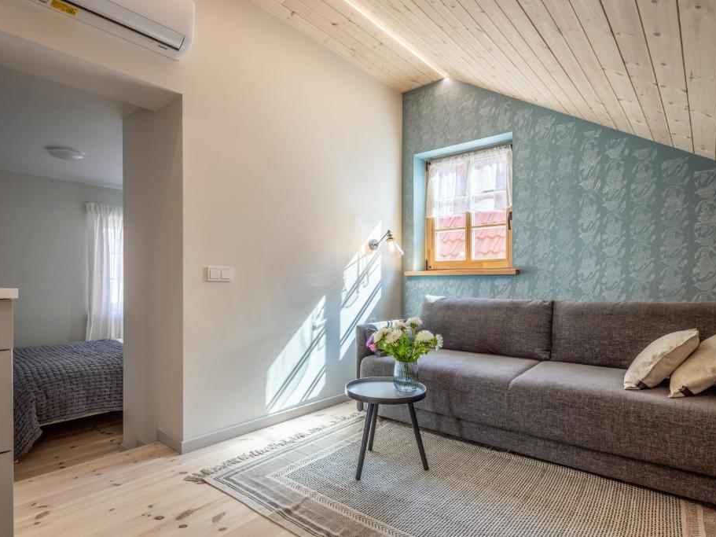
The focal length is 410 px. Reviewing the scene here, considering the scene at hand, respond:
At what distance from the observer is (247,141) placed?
107 inches

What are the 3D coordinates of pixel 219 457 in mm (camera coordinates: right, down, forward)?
(-782, 1068, 2317)

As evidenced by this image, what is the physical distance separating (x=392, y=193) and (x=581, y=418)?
2553 millimetres

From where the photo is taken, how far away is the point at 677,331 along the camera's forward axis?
8.00 feet

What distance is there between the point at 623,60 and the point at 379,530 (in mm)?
2200

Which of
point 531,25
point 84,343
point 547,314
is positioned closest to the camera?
point 531,25

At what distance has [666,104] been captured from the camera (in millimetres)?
2048

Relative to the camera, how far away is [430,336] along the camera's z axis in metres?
2.22

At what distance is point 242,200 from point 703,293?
304cm

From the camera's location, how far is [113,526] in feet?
5.50

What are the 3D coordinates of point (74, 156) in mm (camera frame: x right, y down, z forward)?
(-2909, -1153, 4173)

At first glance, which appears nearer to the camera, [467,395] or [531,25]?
[531,25]

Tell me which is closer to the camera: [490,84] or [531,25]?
[531,25]

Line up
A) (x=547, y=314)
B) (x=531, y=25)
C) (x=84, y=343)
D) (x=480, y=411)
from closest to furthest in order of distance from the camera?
(x=531, y=25), (x=480, y=411), (x=547, y=314), (x=84, y=343)

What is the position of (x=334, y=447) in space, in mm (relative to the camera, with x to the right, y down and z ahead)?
(-141, 1057, 2439)

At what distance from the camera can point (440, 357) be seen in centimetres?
289

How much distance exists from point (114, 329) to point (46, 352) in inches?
58.2

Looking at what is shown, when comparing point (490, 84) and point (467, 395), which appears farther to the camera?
point (490, 84)

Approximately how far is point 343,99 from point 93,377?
313 centimetres

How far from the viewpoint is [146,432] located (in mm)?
2646

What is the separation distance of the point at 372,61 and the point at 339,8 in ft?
2.52

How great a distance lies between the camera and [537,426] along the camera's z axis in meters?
2.20

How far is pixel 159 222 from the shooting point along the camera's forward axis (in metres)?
2.55
